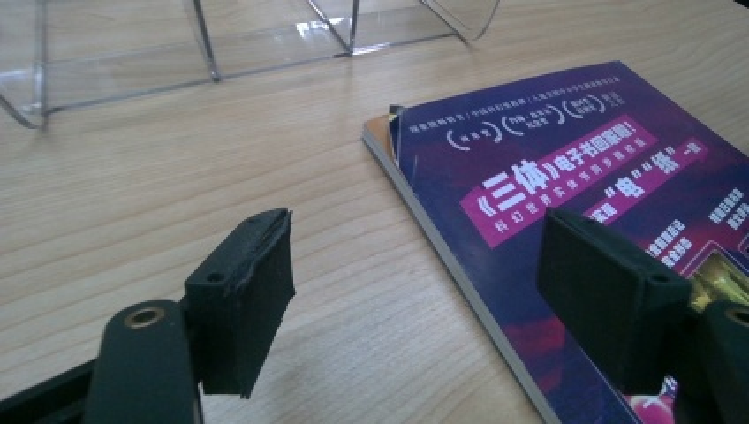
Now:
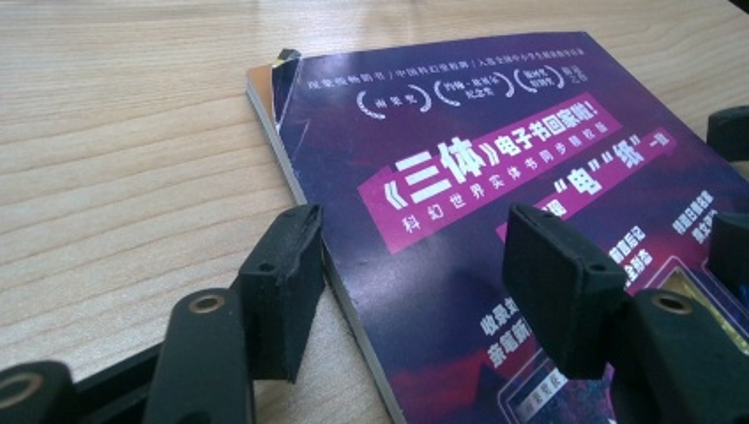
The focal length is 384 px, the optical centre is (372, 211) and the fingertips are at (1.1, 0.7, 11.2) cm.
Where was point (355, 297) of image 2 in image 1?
[472, 279]
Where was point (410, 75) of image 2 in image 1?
[482, 114]
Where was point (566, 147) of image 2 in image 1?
[611, 161]
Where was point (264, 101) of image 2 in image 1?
[383, 145]
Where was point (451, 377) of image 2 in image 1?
[546, 328]
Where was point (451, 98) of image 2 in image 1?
[516, 129]
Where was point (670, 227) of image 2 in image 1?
[707, 218]
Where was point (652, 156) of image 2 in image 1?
[687, 163]
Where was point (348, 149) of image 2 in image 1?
[448, 175]
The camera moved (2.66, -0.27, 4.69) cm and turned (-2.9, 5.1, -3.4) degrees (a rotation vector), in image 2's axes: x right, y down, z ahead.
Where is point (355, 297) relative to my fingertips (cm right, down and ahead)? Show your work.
In image 1: (472, 279)
Lens distortion: small
Without the rotation = (472, 279) rotated by (2.9, -5.1, 3.4) degrees = (432, 263)
Shift in x = 432 − 355 = 77 px
Pixels from centre = 432 − 372 = 60 px
Depth = (focal length × move right − pixels from centre × move ahead) / shift = (384 × 2.66 − 60 × 4.69) / 77 = (1021.44 − 281.4) / 77 = 740.04 / 77 = 9.6 cm
Right of the camera = (x − centre x) × depth / focal length = (355 − 372) × 9.6 / 384 = -0.4 cm
Down from the camera = (y − centre y) × depth / focal length = (297 − 211) × 9.6 / 384 = 2.1 cm
From the fingertips = (right, down, depth) − fingertips = (-0.4, 2.1, 9.6) − (1.1, 0.7, 11.2) = (-1.5, 1.4, -1.6) cm
If I closed now, would that point be between the fingertips? yes
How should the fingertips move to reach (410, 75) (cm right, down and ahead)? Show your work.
In image 1: (482, 114)
Lens distortion: small
Without the rotation = (482, 114) rotated by (2.9, -5.1, 3.4) degrees = (453, 101)
Shift in x = 453 − 410 = 43 px
Pixels from centre = 453 − 372 = 81 px
Depth = (focal length × move right − pixels from centre × move ahead) / shift = (384 × 2.66 − 81 × 4.69) / 43 = (1021.44 − 379.89) / 43 = 641.55 / 43 = 14.9 cm
Right of the camera = (x − centre x) × depth / focal length = (410 − 372) × 14.9 / 384 = 1.5 cm
Down from the camera = (y − centre y) × depth / focal length = (75 − 211) × 14.9 / 384 = -5.3 cm
From the fingertips = (right, down, depth) − fingertips = (1.5, -5.3, 14.9) − (1.1, 0.7, 11.2) = (0.4, -6.0, 3.7) cm
If I closed now, would that point be between the fingertips? no
